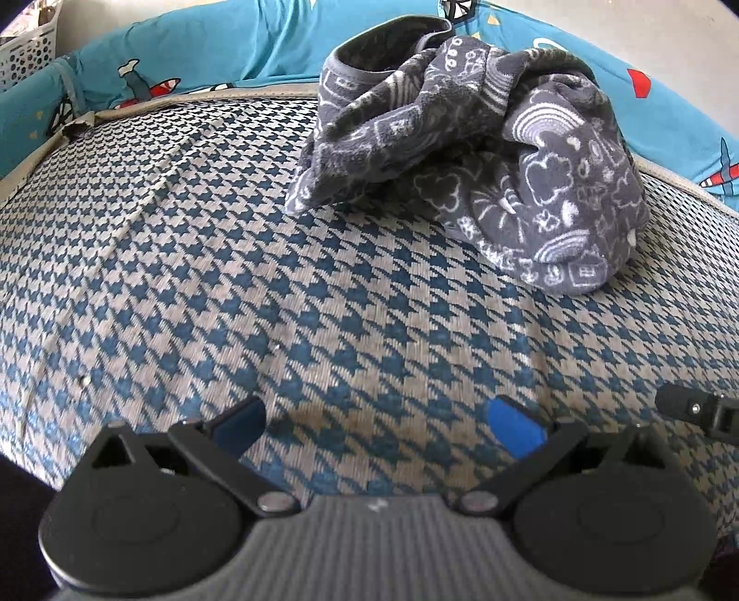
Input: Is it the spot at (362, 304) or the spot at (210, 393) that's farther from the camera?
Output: The spot at (362, 304)
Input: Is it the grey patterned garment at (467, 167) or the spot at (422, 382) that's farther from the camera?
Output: The grey patterned garment at (467, 167)
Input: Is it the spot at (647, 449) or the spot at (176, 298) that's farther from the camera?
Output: The spot at (176, 298)
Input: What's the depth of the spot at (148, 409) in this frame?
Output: Approximately 15.6cm
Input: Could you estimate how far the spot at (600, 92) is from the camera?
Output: Approximately 17.8cm
